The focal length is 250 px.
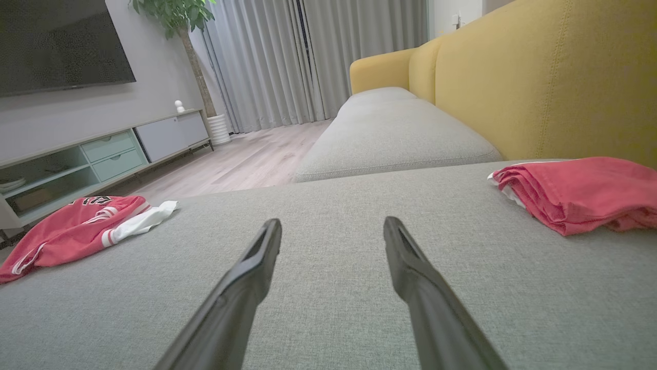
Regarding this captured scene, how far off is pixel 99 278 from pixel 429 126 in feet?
2.793

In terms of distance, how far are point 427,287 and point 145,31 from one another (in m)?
3.756

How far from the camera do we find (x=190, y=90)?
3.227 metres

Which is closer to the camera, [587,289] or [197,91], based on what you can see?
[587,289]

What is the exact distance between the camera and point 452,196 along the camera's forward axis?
0.347 m

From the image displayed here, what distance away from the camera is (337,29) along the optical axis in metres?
3.229

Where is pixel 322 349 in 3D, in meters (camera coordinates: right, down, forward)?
(-0.005, 0.110, 0.193)

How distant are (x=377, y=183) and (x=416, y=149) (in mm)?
287

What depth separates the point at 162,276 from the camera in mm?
300

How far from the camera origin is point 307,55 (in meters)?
3.425

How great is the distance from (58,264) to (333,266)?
440mm

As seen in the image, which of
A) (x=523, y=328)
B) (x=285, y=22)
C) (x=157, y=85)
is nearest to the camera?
(x=523, y=328)

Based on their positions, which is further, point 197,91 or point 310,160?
point 197,91

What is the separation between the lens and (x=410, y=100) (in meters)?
1.417

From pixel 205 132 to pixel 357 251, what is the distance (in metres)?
3.207

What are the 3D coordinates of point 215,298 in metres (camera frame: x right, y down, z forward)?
(-0.031, 0.026, 0.069)

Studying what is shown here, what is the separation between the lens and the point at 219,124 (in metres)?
3.251

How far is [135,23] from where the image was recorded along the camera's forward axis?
2.490m

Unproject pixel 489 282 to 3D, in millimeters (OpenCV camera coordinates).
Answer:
(137, 65, 213)

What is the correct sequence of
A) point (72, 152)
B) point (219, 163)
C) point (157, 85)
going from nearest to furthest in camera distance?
point (72, 152)
point (219, 163)
point (157, 85)

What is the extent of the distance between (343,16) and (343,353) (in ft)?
12.759

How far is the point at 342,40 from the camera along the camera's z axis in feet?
10.766

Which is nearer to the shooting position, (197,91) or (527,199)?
(527,199)
